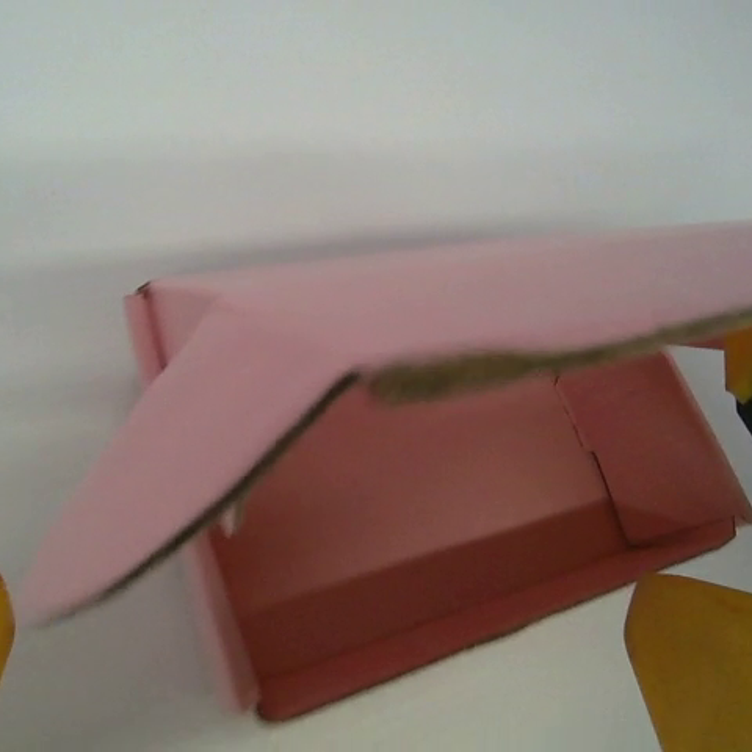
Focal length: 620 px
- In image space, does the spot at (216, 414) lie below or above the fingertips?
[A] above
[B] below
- [A] above
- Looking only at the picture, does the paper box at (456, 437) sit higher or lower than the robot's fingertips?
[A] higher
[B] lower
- [A] higher
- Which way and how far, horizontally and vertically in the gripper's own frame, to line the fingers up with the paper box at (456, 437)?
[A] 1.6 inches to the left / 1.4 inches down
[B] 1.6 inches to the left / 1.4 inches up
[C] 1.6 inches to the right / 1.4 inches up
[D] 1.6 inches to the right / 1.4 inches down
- [D] 1.6 inches to the right / 1.4 inches down
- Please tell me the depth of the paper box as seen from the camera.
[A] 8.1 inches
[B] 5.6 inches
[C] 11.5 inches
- [A] 8.1 inches
